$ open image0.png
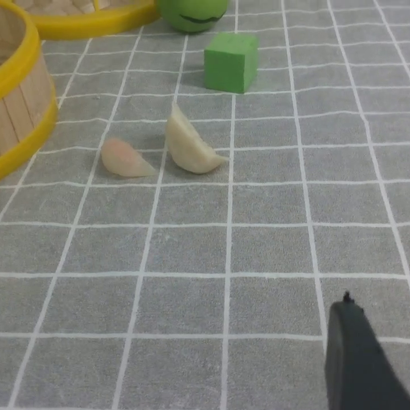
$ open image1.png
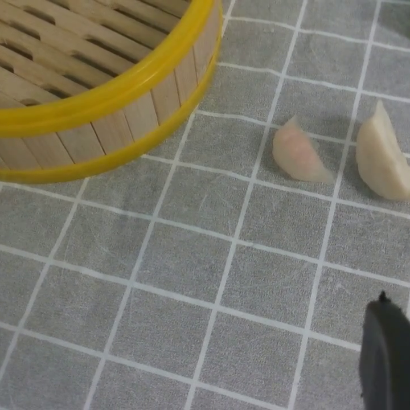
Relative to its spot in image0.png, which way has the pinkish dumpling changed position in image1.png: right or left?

Right.

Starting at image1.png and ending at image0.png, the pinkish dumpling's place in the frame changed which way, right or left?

Left.

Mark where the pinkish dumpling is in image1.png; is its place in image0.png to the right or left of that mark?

Left.

